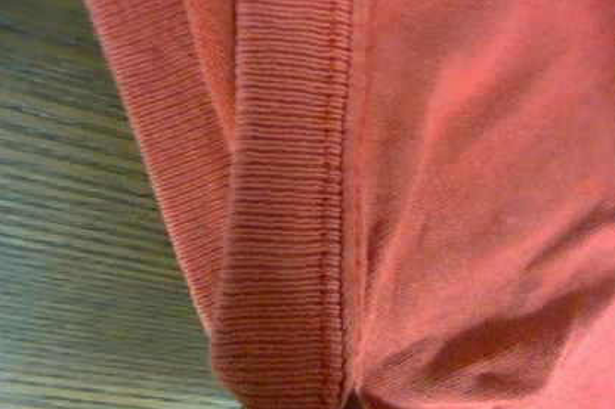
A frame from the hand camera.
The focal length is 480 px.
teleop check: sideways distance from claw to the ribbed hem at 284,276? I need it in cm.
left by 0.3 centimeters
wrist cam says up or down from the gripper axis for the ribbed hem at 284,276?
up
